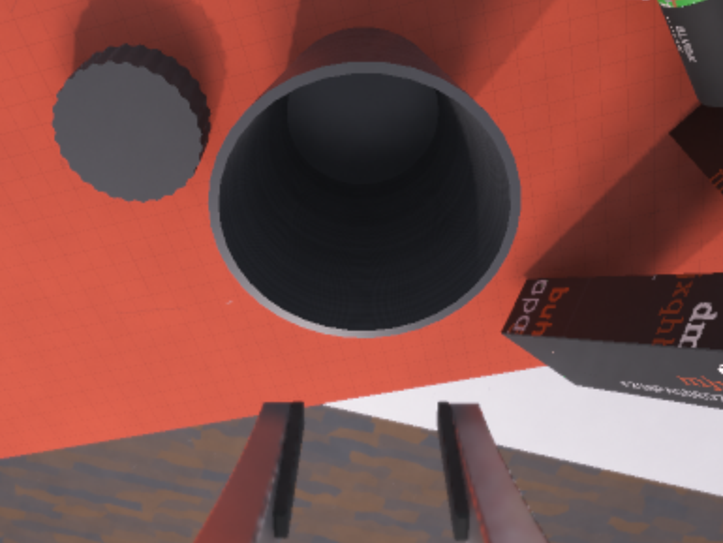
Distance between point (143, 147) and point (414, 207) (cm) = 10.2 cm
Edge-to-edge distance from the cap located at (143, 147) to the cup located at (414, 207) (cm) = 2.3 cm
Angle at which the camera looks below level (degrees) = 56°
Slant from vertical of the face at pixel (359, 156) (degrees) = 90°
